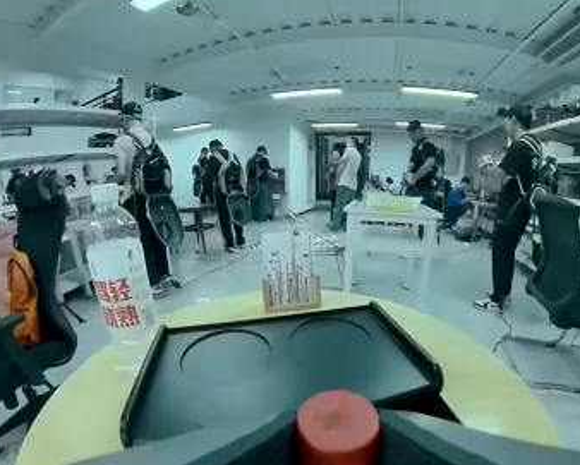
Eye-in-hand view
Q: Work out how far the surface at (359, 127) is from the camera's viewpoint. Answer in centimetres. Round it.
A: 522
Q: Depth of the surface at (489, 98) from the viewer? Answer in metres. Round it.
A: 3.76
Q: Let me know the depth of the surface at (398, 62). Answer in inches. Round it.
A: 140
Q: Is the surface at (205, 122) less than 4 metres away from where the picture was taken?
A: no
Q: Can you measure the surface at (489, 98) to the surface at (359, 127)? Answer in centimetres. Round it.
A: 258
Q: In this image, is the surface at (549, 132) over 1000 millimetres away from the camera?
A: yes
